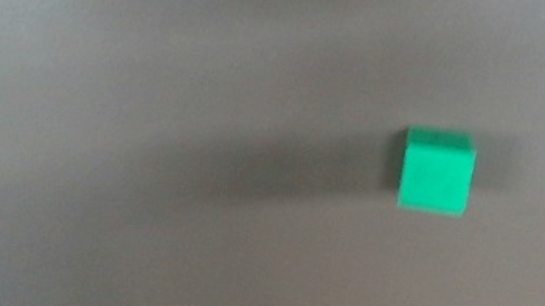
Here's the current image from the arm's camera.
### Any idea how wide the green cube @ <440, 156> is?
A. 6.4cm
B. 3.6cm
B

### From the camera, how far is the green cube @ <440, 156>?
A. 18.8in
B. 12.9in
B

